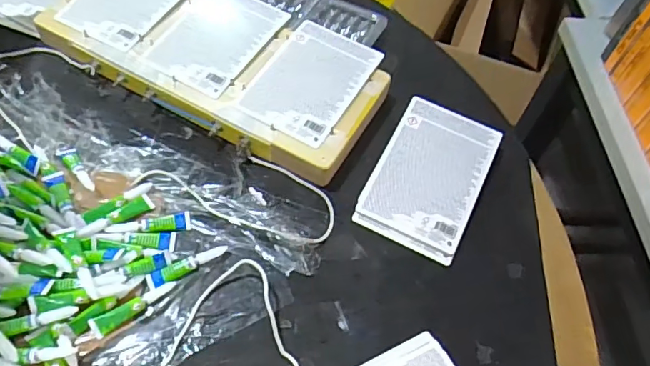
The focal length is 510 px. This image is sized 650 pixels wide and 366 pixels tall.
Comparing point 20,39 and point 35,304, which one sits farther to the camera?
point 20,39

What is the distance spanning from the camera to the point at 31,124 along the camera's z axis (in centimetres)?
60.0

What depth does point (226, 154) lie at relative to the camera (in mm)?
598

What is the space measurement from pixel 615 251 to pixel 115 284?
121.5cm

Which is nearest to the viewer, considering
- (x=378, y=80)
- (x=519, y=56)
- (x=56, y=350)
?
(x=56, y=350)

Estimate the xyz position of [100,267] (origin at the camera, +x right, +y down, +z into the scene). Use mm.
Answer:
(-216, 81, 494)

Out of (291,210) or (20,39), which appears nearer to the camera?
(291,210)

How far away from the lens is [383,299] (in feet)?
1.707

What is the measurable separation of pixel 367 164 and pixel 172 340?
0.919 ft

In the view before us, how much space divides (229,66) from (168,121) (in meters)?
0.099

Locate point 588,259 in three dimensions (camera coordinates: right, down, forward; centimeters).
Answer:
(70.2, 20.2, 136.7)

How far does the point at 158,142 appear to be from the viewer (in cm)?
60.3

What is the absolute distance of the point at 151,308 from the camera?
0.492m

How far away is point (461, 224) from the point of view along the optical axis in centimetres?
55.9

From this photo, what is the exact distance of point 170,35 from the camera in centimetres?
63.6

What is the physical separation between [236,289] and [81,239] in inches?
6.23

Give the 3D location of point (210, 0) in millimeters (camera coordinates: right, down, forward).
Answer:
(-150, -239, 673)

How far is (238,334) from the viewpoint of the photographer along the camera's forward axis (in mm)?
491

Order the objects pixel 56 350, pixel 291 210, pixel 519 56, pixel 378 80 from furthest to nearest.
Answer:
pixel 519 56, pixel 378 80, pixel 291 210, pixel 56 350

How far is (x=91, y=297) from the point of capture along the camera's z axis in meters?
0.470

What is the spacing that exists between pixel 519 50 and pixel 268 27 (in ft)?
2.919

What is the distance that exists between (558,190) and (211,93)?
42.45 inches

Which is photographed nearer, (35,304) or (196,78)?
(35,304)
